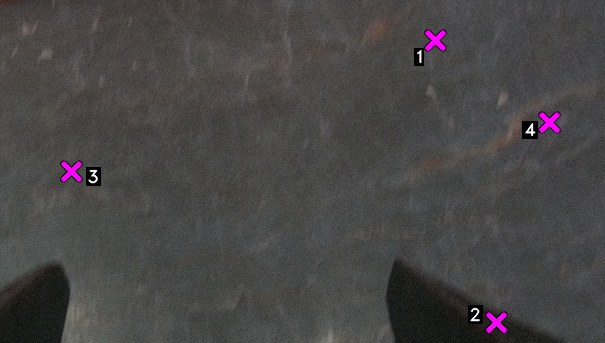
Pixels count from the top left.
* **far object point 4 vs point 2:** point 4
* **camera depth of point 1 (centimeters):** 41
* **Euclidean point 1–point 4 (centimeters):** 9
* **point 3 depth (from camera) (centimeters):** 38
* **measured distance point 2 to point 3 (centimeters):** 33
